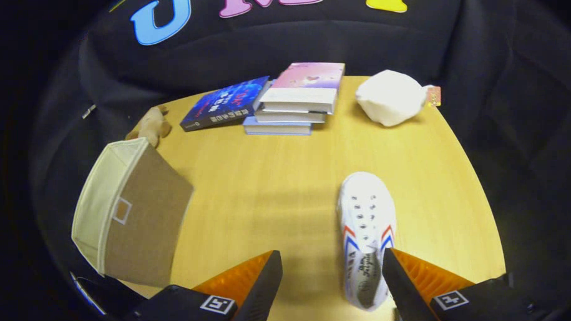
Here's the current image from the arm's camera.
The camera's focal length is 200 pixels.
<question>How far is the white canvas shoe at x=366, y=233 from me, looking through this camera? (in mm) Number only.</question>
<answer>235</answer>
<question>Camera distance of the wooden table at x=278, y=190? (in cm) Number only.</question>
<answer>37.0</answer>
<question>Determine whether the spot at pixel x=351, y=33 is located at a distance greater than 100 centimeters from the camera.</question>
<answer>Nope</answer>
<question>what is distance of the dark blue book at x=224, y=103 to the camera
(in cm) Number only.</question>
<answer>53.2</answer>
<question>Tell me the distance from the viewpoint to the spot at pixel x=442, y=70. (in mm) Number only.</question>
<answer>626</answer>
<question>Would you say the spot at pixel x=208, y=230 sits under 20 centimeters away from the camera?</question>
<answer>Nope</answer>
